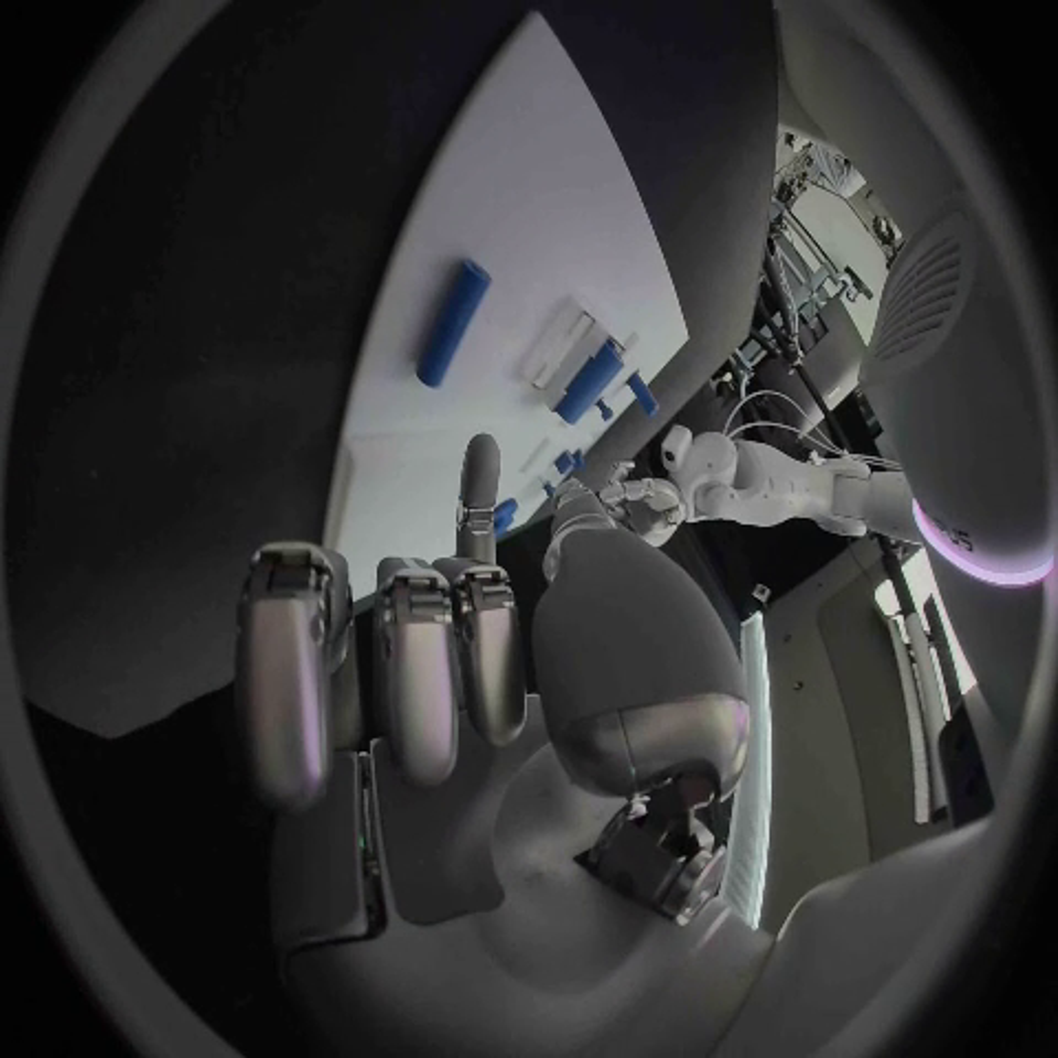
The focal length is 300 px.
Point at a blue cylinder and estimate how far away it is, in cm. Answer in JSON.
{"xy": [472, 281], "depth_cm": 10.3}
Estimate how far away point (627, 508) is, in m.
0.421
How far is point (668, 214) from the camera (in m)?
0.143
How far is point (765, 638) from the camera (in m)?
2.434
